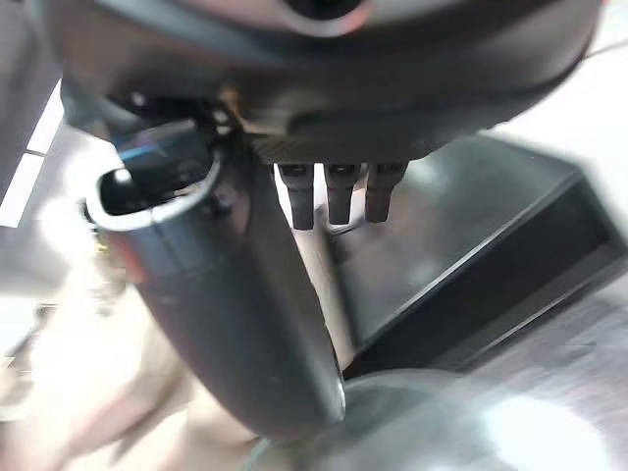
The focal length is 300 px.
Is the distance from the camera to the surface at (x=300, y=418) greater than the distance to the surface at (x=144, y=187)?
Yes.
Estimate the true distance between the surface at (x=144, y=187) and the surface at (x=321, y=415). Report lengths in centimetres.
7.7 cm.
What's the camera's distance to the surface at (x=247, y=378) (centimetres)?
6.9 cm.
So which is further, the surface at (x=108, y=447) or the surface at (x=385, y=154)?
The surface at (x=108, y=447).
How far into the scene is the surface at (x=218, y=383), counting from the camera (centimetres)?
6.9 cm.
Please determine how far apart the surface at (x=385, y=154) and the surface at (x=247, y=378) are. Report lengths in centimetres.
6.3 cm.
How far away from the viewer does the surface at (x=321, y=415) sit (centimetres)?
8.6 cm.
